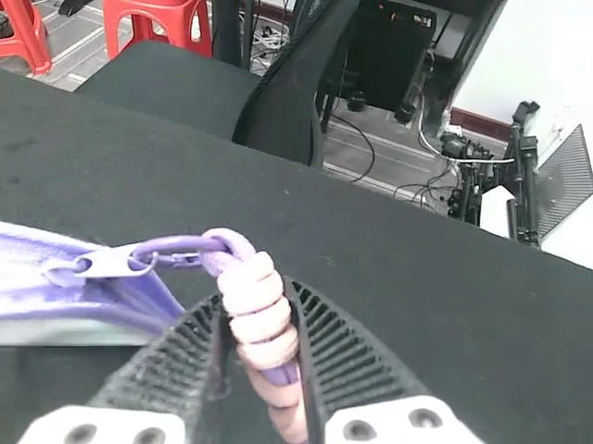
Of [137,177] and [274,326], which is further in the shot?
[137,177]

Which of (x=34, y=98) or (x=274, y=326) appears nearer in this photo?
(x=274, y=326)

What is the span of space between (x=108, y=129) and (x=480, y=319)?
364mm

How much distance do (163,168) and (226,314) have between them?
11.40 inches

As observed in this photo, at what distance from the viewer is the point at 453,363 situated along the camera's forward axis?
0.311m

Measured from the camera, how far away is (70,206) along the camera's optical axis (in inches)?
13.49

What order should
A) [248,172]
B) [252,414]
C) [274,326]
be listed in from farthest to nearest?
[248,172] → [252,414] → [274,326]

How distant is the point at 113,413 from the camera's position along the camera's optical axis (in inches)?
2.87

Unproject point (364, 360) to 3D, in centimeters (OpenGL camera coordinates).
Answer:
(1.6, -3.1, -9.0)

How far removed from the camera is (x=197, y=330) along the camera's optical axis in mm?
100

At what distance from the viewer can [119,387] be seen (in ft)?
0.267

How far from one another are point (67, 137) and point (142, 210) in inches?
4.34

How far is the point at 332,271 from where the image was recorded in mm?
339

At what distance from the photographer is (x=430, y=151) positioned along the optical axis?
1.517m

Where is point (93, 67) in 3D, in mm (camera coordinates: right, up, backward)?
(-720, 543, -1537)

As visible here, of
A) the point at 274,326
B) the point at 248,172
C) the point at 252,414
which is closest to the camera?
the point at 274,326

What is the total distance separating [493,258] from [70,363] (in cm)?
33.9

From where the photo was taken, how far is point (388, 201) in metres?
0.387

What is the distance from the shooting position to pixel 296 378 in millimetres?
115

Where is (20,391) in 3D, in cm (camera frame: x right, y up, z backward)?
(-17.4, -11.3, -27.0)

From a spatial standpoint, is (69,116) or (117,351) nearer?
(117,351)

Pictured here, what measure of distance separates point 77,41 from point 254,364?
1.845 meters

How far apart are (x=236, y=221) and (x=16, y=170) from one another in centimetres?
19.1
